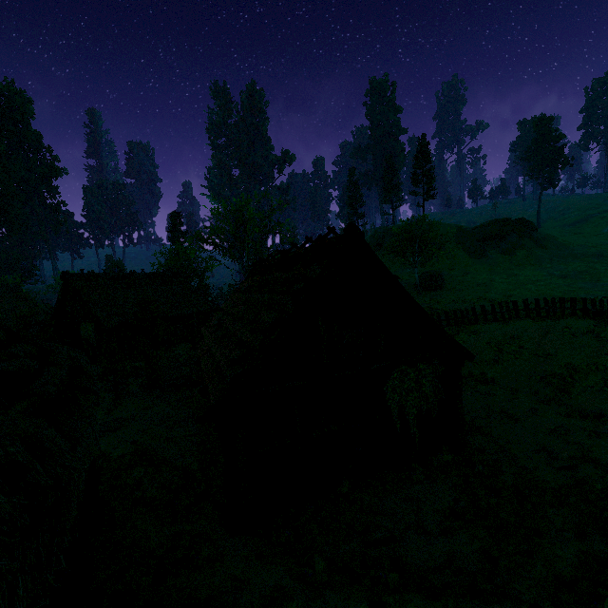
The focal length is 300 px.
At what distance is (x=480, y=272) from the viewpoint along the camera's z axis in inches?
1788

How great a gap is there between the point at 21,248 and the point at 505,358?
4077 inches

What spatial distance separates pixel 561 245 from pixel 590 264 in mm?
8977

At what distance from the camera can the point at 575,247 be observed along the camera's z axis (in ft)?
157

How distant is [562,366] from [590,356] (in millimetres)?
1151

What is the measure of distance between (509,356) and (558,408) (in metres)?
4.65

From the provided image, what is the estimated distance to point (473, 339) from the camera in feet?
66.4

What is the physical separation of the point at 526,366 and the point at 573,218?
250 ft

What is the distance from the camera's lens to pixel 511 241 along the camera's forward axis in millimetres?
48500

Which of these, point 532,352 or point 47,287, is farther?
point 47,287

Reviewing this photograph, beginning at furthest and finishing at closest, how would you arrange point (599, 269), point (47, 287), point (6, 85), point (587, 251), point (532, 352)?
point (6, 85), point (47, 287), point (587, 251), point (599, 269), point (532, 352)

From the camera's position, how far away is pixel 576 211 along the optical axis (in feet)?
242

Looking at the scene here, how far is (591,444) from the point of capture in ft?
34.7

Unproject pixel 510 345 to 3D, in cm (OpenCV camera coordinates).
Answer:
(1229, 246, 1808)

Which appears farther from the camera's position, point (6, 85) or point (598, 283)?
point (6, 85)

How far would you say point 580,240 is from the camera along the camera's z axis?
51406 mm

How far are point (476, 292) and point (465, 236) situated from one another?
61.9 feet

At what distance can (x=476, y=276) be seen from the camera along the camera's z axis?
4362cm

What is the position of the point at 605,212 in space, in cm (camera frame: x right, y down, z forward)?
(6542, -1988, 6594)

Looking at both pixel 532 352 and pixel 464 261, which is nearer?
pixel 532 352

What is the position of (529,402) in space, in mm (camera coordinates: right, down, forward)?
(10478, 4566, 14117)

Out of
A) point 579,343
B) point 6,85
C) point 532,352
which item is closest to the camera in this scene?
point 579,343

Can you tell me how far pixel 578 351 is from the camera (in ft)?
49.2
